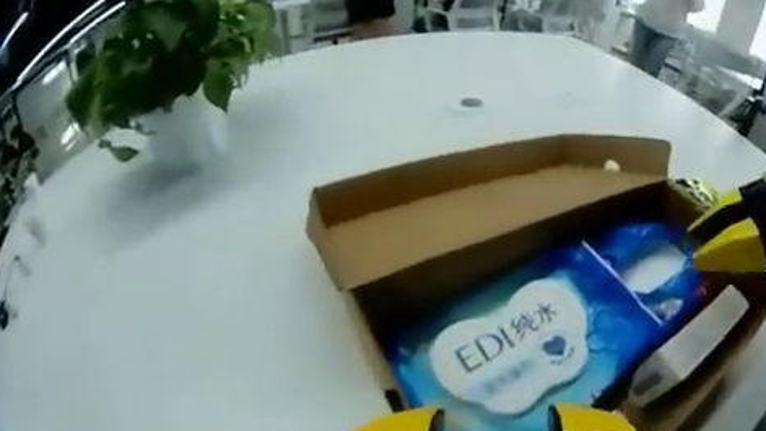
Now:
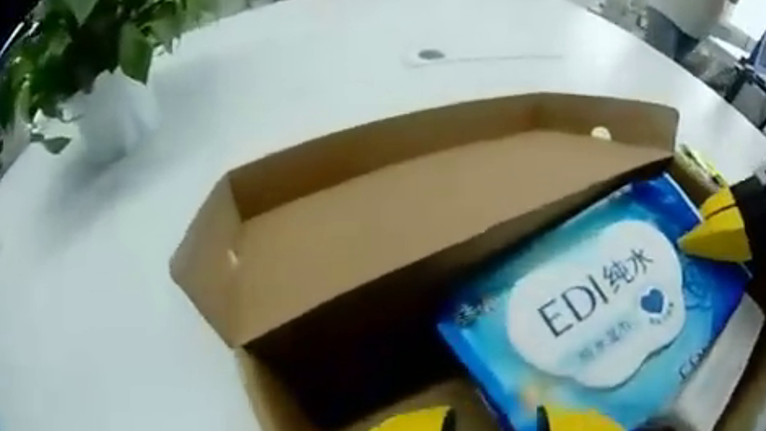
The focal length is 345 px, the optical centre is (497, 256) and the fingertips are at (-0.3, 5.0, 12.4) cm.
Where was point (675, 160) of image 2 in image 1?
[669, 186]
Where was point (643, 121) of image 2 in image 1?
[646, 154]
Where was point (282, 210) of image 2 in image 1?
[358, 221]
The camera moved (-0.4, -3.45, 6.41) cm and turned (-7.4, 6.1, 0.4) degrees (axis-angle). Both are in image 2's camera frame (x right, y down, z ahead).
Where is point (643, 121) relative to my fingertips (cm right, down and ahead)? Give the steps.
Match in image 1: (646, 154)
Lens distortion: significant, but it mostly cancels in the depth
Without the rotation = (646, 154) rotated by (7.4, -6.1, -0.4) degrees = (609, 108)
Disparity in x = 609 - 643 = -34 px
Pixels from centre = 609 - 497 = 112 px
Depth = (focal length * move right - pixels from centre * move ahead) / disparity = (345 * (-0.4) - 112 * 6.41) / (-34) = (-138 - 717.92) / (-34) = -855.92 / (-34) = 25.2 cm
Right of the camera ≈ 12.1 cm
Down from the camera ≈ -11.2 cm
Offset = (right, down, depth) - fingertips = (12.1, -11.2, 25.2) - (-0.3, 5.0, 12.4) = (12.4, -16.2, 12.8) cm
Would closing now pinch that exact spot? no
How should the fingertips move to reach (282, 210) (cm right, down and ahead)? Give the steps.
Match in image 1: (358, 221)
Lens distortion: too large to triangulate
Depth by eye ≈ 20.6 cm
Right of the camera ≈ -15.1 cm
Down from the camera ≈ -3.2 cm
Offset = (right, down, depth) - fingertips = (-15.1, -3.2, 20.6) - (-0.3, 5.0, 12.4) = (-14.8, -8.2, 8.2) cm
Would closing now pinch that exact spot? no
